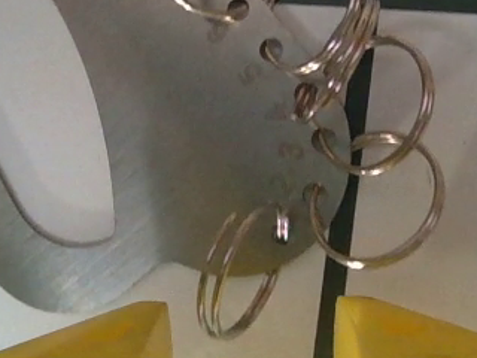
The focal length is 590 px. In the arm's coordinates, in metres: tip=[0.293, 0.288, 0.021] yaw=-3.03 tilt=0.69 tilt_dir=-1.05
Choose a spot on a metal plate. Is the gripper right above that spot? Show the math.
Metal plate: pixel (201, 142)
Spot straight below the gripper: (270, 318)
Gap right in the picture: about -0.012 m
Gap up in the picture: about 0.030 m
Picture right, in the arm's axes = (cos(yaw), sin(yaw)) = (cos(-3.03), sin(-3.03)) = (-0.994, -0.111)
Picture up, in the arm's axes = (-sin(yaw), cos(yaw)) = (0.111, -0.994)
Move = gap right * picture right + gap up * picture up = -0.012 * (-0.994, -0.111) + 0.030 * (0.111, -0.994) = (0.015, -0.028) m
Target = tip + move = (0.293, 0.288) + (0.015, -0.028) = (0.308, 0.260) m
Distance to move = sqrt(0.015^2 + (-0.028)^2) = 0.032 m
Lined up (within 0.02 m)? 0.032 >= 0.02, so no
